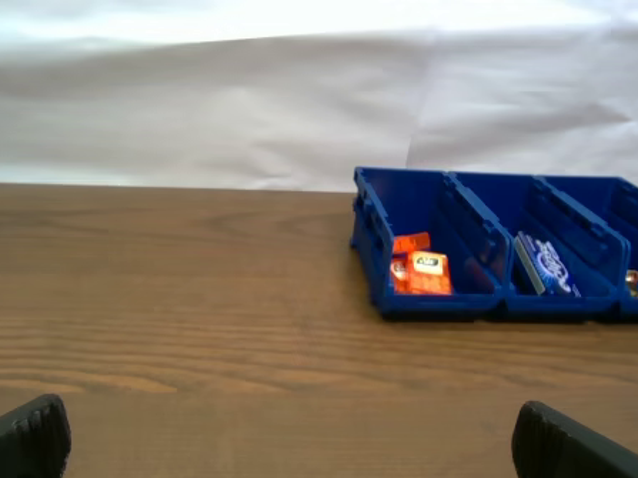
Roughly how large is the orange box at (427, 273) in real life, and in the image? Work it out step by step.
Actual span ≈ 3.5 cm
Edge pixels: (408, 273), (448, 273)
Span in pixels = 448 - 408 = 40 px
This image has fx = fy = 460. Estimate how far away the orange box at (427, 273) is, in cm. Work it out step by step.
Depth = focal length * actual span / span in pixels = 460 * 3.5 / 40 = 40.2 cm
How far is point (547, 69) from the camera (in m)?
0.550
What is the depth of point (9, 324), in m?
0.370
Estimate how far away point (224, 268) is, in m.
0.457
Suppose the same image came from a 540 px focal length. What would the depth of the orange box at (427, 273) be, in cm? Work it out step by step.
Depth = focal length * actual span / span in pixels = 540 * 3.5 / 40 = 47.2 cm
